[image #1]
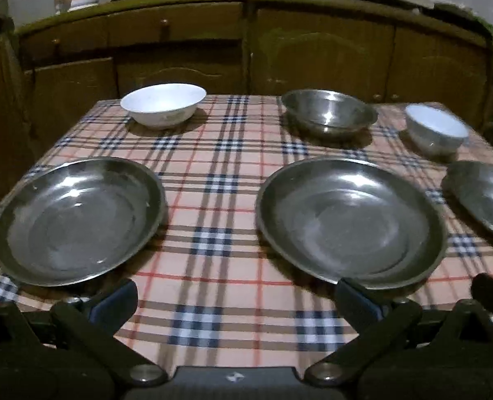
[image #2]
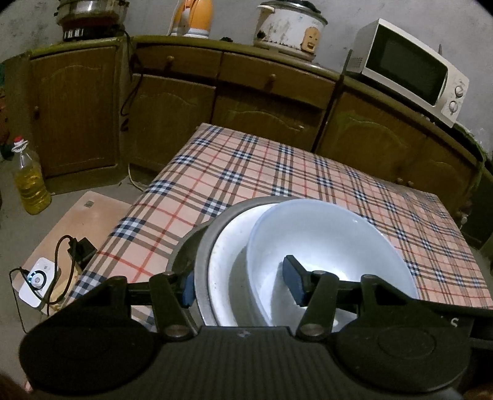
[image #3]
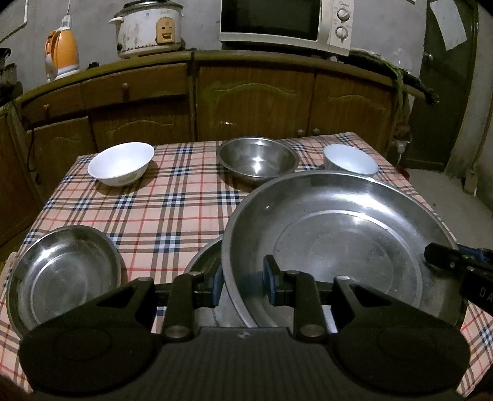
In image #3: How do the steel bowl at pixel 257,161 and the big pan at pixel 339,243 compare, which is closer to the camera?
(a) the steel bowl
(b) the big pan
(b) the big pan

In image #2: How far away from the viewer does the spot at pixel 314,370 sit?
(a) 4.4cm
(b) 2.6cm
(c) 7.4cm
(a) 4.4cm

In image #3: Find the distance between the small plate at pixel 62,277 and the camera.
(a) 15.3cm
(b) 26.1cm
(b) 26.1cm

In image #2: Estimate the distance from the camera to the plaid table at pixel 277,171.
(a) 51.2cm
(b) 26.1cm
(a) 51.2cm

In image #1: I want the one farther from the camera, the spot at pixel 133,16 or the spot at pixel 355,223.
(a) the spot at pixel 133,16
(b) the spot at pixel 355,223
(a) the spot at pixel 133,16

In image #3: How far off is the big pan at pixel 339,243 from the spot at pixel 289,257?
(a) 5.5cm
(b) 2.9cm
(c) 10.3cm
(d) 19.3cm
(a) 5.5cm

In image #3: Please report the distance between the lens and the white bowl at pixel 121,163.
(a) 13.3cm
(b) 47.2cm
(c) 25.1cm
(b) 47.2cm

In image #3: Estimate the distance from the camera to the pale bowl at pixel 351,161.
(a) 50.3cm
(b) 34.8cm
(a) 50.3cm

